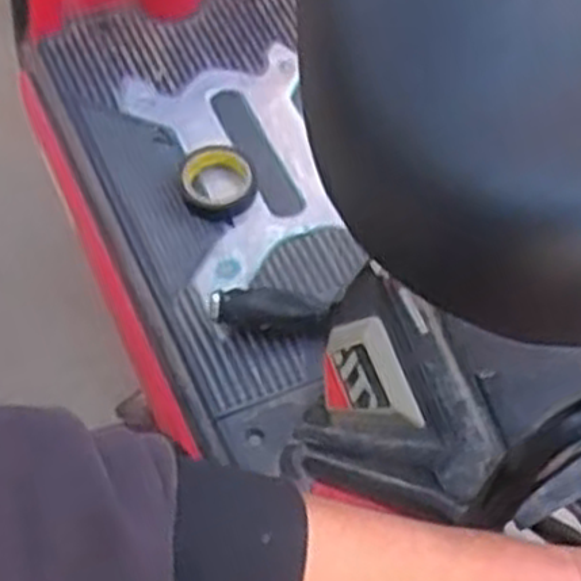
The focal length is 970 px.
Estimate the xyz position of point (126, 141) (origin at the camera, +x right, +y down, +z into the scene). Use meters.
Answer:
(-0.131, -0.119, 0.802)

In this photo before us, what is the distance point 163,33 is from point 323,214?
0.229m

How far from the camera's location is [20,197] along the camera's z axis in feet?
4.272

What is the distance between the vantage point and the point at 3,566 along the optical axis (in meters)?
0.284

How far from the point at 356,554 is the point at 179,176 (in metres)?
0.487

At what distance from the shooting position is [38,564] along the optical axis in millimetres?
287

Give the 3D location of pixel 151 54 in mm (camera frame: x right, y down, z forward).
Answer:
(-118, -200, 855)

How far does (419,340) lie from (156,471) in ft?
0.743

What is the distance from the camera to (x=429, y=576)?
13.51 inches

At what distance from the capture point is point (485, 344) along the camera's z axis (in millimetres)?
507

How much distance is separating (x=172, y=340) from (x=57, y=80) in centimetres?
26.3

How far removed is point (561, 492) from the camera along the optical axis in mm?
453

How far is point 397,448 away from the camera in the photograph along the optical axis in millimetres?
521

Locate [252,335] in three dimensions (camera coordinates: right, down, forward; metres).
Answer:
(-0.027, 0.033, 0.708)

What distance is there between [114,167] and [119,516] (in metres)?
0.532

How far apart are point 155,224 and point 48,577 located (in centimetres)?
49.9

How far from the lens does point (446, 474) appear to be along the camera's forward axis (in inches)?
18.70

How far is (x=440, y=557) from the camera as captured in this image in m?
0.349
